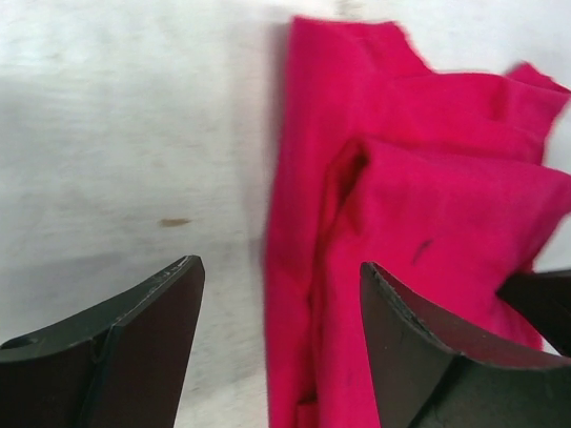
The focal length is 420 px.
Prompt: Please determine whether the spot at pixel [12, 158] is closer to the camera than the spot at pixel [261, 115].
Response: yes

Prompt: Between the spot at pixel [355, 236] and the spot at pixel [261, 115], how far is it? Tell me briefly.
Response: Close to 7.2 cm.

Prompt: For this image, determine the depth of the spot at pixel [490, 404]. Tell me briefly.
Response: Around 5.0 cm.

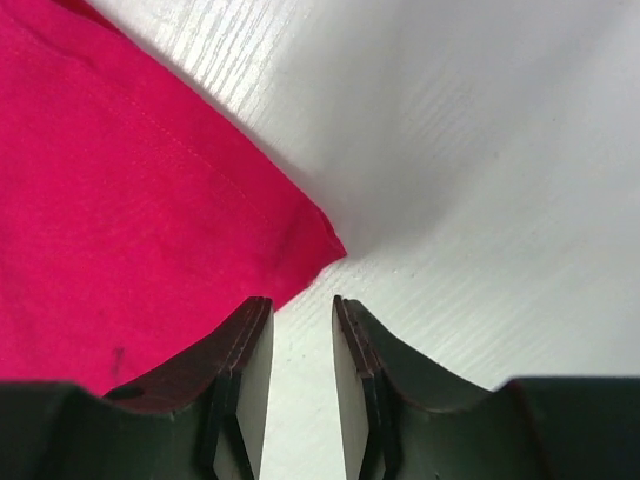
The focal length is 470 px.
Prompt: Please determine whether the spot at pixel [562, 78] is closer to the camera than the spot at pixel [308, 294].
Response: yes

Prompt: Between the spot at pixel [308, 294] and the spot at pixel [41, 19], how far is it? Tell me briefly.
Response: Close to 11.9 cm.

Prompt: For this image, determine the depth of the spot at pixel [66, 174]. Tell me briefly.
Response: Around 14.9 cm.

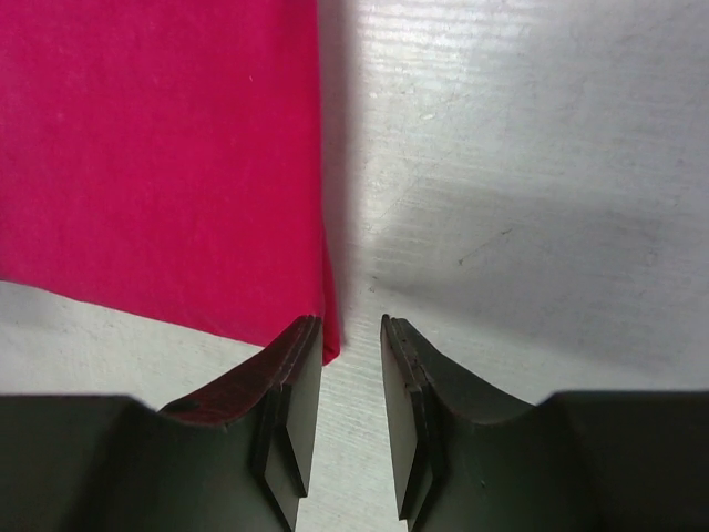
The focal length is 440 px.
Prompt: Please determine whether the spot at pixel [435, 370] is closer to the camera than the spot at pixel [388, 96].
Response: yes

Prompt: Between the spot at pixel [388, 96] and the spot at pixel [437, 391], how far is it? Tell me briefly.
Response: Close to 9.9 cm.

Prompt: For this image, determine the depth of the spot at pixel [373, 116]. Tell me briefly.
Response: Around 14.5 cm.

